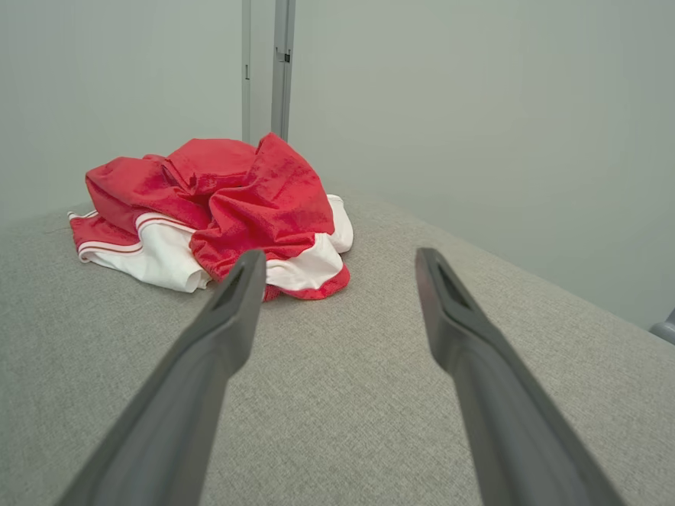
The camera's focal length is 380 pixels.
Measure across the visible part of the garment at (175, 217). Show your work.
Physical span ≈ 30.1 cm
Endpoints: (70, 219), (346, 215)
Span in pixels = √((346 - 70)² + (219 - 215)²) = 276 px
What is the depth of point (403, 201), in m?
0.89
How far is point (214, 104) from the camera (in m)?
0.95
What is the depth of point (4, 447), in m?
0.22
